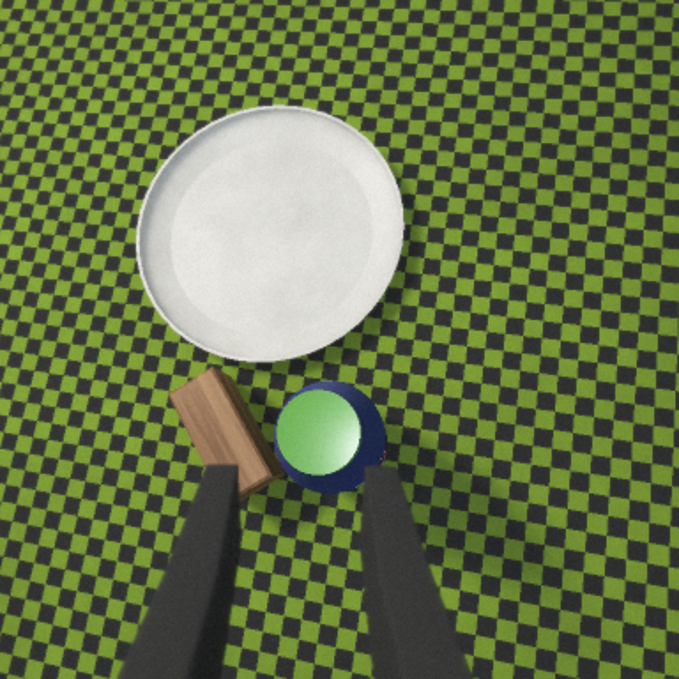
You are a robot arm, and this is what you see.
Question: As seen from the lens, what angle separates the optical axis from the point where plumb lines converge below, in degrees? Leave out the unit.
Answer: 13

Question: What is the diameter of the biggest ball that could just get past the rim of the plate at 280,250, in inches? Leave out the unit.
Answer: 6

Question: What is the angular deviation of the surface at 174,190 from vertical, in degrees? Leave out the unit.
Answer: 69

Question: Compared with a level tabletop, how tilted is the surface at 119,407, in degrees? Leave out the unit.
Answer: 0

